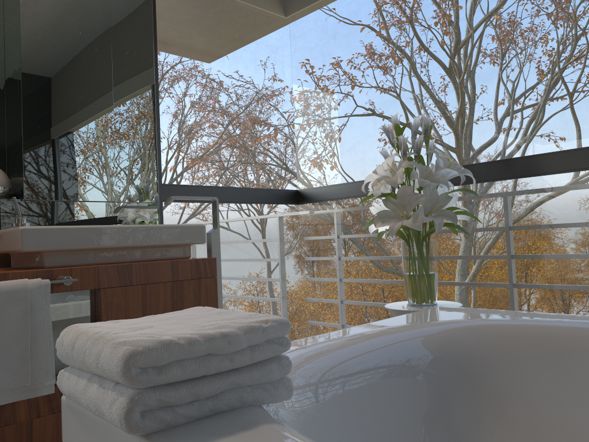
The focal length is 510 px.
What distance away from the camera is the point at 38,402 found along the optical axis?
167 centimetres

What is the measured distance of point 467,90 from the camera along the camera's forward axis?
44.4ft

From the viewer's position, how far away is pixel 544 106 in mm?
14137

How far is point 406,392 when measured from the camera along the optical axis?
51.5 inches

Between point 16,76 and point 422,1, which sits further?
point 422,1

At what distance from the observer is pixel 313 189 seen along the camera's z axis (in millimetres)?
3129

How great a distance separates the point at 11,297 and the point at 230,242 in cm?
662

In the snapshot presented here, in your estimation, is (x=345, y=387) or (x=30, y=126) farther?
(x=30, y=126)

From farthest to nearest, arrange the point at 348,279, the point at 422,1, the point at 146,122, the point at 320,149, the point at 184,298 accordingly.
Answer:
the point at 348,279 > the point at 320,149 > the point at 422,1 > the point at 146,122 > the point at 184,298

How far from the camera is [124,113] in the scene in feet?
8.00

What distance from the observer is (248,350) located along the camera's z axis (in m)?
0.82

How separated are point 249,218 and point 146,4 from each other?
224 inches

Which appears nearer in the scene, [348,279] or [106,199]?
[106,199]

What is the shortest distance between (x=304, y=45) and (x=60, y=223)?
14.6 feet

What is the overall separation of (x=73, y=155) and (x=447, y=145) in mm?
12260

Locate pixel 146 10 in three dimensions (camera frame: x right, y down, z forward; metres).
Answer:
(-0.74, -1.03, 2.56)

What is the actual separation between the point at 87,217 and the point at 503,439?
185 cm

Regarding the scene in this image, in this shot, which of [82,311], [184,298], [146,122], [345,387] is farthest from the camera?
[146,122]

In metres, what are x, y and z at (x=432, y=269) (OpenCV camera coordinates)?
(0.54, 0.21, 2.01)

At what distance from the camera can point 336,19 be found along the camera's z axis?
18.6ft

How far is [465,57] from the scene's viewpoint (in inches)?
568

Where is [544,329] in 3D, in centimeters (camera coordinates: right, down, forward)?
(69, 31, 141)

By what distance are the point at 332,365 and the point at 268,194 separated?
1950mm
